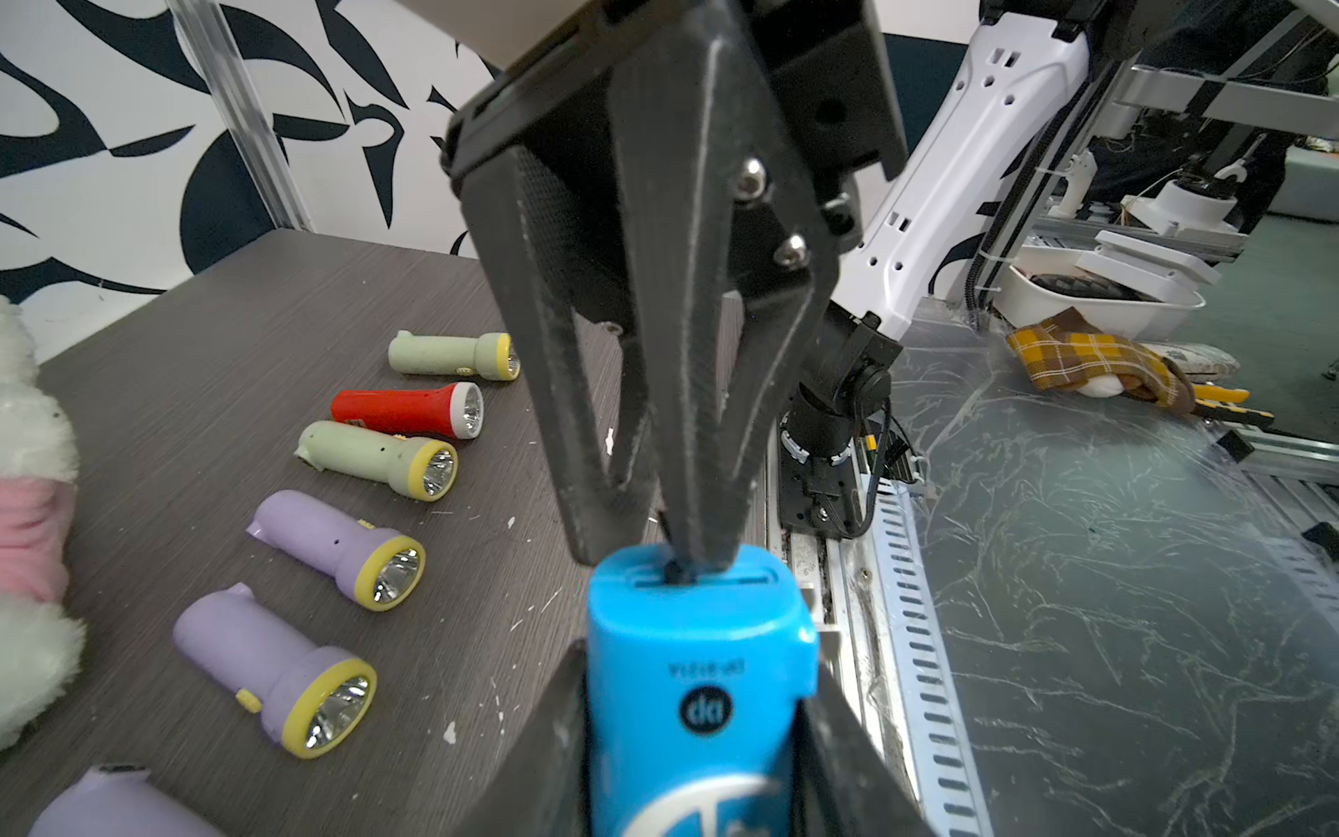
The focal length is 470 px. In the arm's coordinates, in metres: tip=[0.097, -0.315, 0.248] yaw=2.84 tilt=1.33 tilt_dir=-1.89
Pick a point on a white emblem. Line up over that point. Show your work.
White emblem: at (697, 803)
Where the gripper would land: (682, 666)
Gap right in the picture ≈ 0.001 m
Gap up in the picture ≈ -0.023 m
Picture right, in the arm's axes = (cos(yaw), sin(yaw)) = (cos(2.84), sin(2.84)) = (-0.955, 0.297)
Picture up, in the arm's axes = (-sin(yaw), cos(yaw)) = (-0.297, -0.955)
Move = gap right · picture right + gap up · picture up = 0.001 · (-0.955, 0.297) + (-0.023) · (-0.297, -0.955) = (0.006, 0.022) m
Target = tip + move = (0.097, -0.315) + (0.006, 0.022) = (0.103, -0.293) m
Distance to move = √(0.006² + 0.022²) = 0.023 m
Lined up before moving (within 0.02 m)? 0.023 ≥ 0.02, so no
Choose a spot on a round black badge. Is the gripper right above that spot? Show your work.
Round black badge: at (706, 710)
Where the gripper would land: (682, 666)
Gap right in the picture ≈ 0.002 m
Gap up in the picture ≈ -0.015 m
Picture right, in the arm's axes = (cos(yaw), sin(yaw)) = (cos(2.84), sin(2.84)) = (-0.955, 0.297)
Picture up, in the arm's axes = (-sin(yaw), cos(yaw)) = (-0.297, -0.955)
Move = gap right · picture right + gap up · picture up = 0.002 · (-0.955, 0.297) + (-0.015) · (-0.297, -0.955) = (0.003, 0.015) m
Target = tip + move = (0.097, -0.315) + (0.003, 0.015) = (0.100, -0.300) m
Distance to move = √(0.003² + 0.015²) = 0.015 m
Lined up (within 0.02 m)? 0.015 < 0.02, so yes
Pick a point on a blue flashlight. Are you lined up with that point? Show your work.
Blue flashlight: at (696, 653)
Where the gripper would land: (682, 666)
Gap right in the picture ≈ 0.000 m
Gap up in the picture ≈ -0.010 m (measured in the arm's xy plane; from this camera angle, the point appears above the landing spot)
Picture right, in the arm's axes = (cos(yaw), sin(yaw)) = (cos(2.84), sin(2.84)) = (-0.955, 0.297)
Picture up, in the arm's axes = (-sin(yaw), cos(yaw)) = (-0.297, -0.955)
Move = gap right · picture right + gap up · picture up = 0.000 · (-0.955, 0.297) + (-0.010) · (-0.297, -0.955) = (0.003, 0.010) m
Target = tip + move = (0.097, -0.315) + (0.003, 0.010) = (0.100, -0.305) m
Distance to move = √(0.003² + 0.010²) = 0.010 m
Lined up (within 0.02 m)? 0.010 < 0.02, so yes
